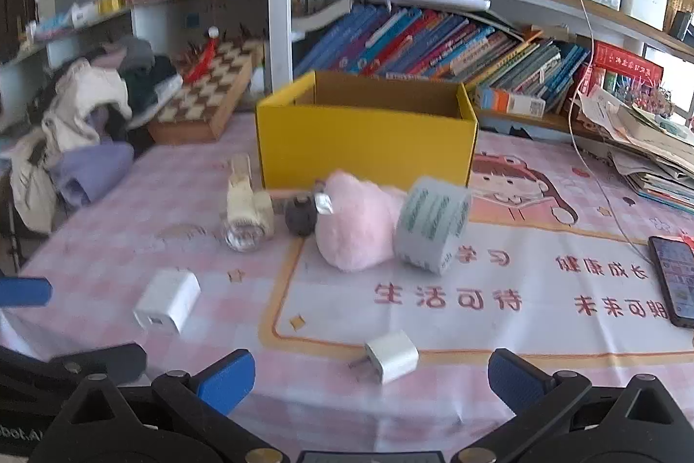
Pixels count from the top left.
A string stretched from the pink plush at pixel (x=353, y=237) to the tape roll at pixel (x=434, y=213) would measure 2.7 inches.
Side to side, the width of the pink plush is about 2.5 inches.
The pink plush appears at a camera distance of 11.5 inches.
